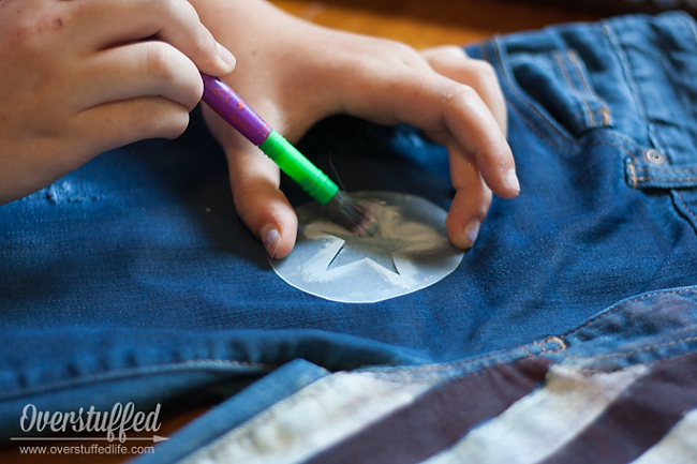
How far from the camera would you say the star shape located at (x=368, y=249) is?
~28.8 cm
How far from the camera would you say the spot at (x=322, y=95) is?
~30.5 cm
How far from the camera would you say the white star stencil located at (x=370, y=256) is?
~28.5 cm
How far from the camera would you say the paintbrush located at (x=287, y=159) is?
~28.2 cm
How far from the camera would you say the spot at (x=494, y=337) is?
~25.3 cm
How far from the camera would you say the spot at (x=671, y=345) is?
~23.6 cm
